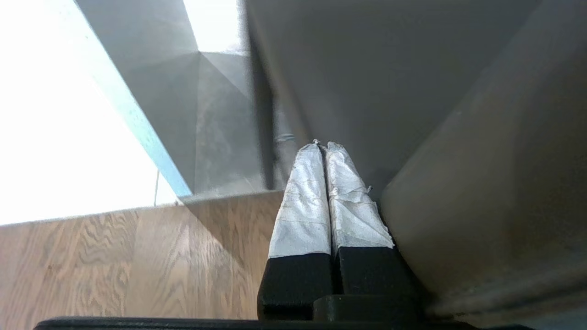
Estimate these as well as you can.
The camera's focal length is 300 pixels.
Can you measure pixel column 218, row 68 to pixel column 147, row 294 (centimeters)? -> Around 75.5 cm.
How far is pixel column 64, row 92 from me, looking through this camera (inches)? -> 39.2 in.
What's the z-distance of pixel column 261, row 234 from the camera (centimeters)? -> That's 75.0 cm.
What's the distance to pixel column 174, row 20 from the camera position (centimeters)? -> About 83.9 cm from the camera.
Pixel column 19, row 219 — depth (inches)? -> Pixel column 19, row 219 sits about 29.9 in away.
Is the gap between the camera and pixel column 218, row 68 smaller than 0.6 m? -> nope
